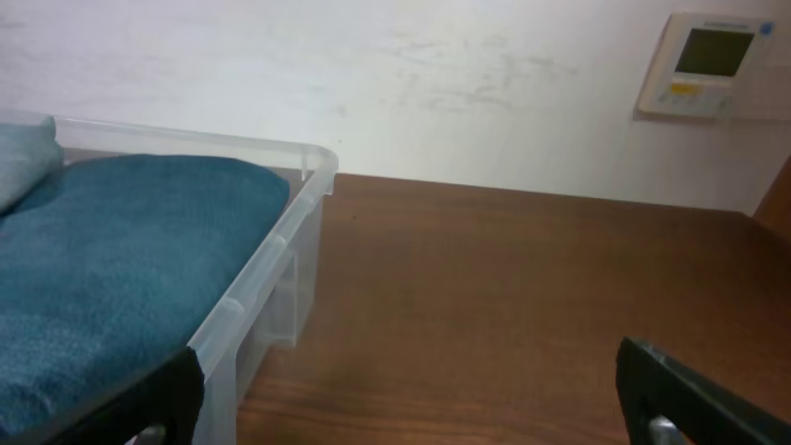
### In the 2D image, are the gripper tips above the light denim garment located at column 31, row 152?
No.

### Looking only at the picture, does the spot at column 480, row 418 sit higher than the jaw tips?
No.

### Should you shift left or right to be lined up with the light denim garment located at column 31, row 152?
Left.

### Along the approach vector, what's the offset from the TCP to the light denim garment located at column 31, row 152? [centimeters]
About 21.2cm.

